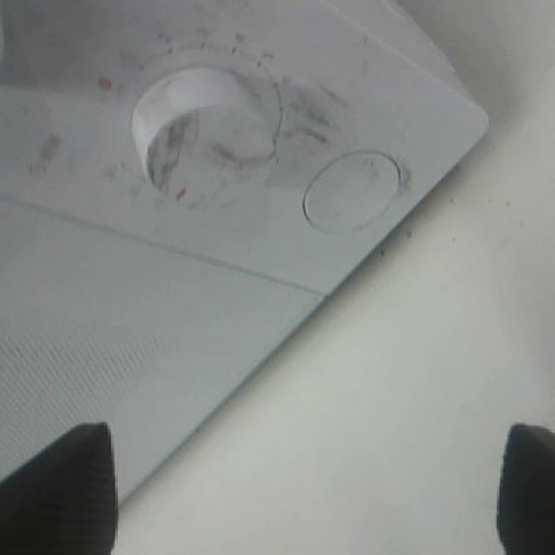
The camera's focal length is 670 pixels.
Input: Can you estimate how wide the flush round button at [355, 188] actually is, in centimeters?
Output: About 3.5 cm.
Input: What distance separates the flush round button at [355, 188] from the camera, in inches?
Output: Depth: 9.1 in.
